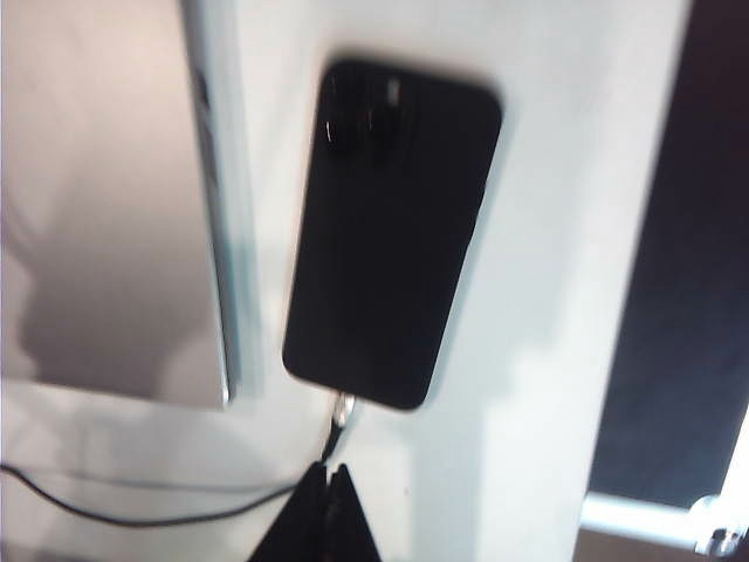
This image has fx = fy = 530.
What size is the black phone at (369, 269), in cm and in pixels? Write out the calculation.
True size ≈ 15.7 cm
Endpoints: (340, 389), (418, 70)
Size in pixels = √((418 − 340)² + (389 − 70)²) = 328 px
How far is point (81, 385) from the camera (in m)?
0.311
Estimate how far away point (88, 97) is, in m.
0.240
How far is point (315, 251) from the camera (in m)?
0.246
